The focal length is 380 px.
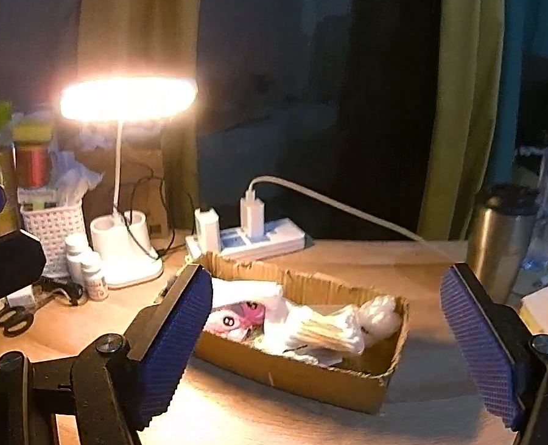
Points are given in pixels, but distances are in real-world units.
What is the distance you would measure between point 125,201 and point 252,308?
303 mm

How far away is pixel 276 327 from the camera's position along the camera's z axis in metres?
0.383

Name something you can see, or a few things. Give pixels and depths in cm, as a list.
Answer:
- steel tumbler (500,238): 39.8 cm

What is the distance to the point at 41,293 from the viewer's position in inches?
18.43

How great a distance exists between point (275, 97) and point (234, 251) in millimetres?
507

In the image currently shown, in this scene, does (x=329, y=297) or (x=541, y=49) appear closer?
(x=329, y=297)

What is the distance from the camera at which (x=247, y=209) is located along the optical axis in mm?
601

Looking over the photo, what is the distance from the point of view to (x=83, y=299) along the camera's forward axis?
1.580 feet

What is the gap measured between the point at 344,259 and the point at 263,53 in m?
0.573

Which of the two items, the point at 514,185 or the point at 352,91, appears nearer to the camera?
the point at 514,185

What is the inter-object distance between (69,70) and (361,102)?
0.774 m

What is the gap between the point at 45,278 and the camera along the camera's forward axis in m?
0.485

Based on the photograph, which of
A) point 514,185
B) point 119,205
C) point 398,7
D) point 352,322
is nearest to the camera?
point 352,322

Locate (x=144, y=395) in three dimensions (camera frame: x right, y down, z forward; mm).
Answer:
(-29, 39, 74)

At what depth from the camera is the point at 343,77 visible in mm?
973

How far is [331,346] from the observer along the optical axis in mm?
335

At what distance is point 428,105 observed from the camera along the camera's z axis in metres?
0.995

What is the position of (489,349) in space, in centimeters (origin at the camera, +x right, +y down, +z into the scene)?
(5.1, 3.4, 7.9)
